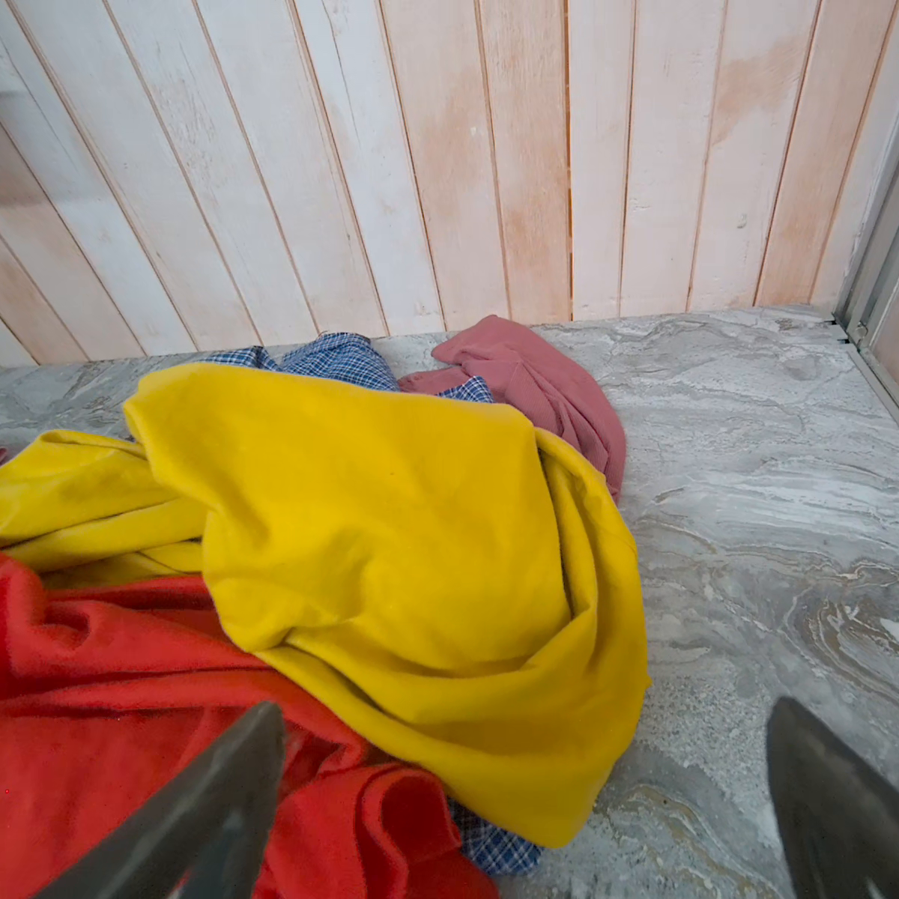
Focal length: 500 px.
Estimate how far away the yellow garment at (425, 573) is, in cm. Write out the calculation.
True size ≈ 21.5 cm
Opposite edges: (127, 412), (644, 691)
Size in pixels = sqrt((644 - 127)^2 + (691 - 412)^2) = 587 px
Depth = focal length * true size / size in pixels = 500 * 21.5 / 587 = 18.3 cm
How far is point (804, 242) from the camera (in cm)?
47.5
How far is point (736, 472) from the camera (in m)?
0.358
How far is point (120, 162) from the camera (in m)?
0.448
